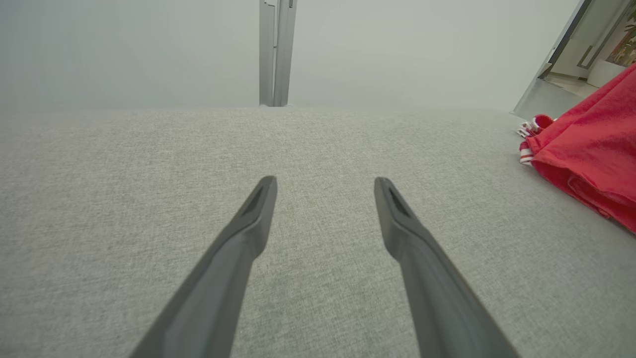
**Please tell me the depth of the surface at (324, 269) as seen from the camera. A rough figure will do. Tell me briefly.**
About 15 centimetres from the camera.

**Please tell me the depth of the grey post at pixel (276, 49) as seen from the camera. A rough figure will do. Tell me briefly.**
About 57 centimetres from the camera.

**Please tell me the depth of the surface at (120, 309) as seen from the camera. A rough figure will do. Tell me briefly.**
About 11 centimetres from the camera.

**Please tell me the depth of the surface at (246, 215) as seen from the camera. A rough figure will do. Tell me briefly.**
About 8 centimetres from the camera.

**Please tell me the depth of the surface at (210, 229) as seen from the camera. A rough figure will do. Tell me briefly.**
About 16 centimetres from the camera.

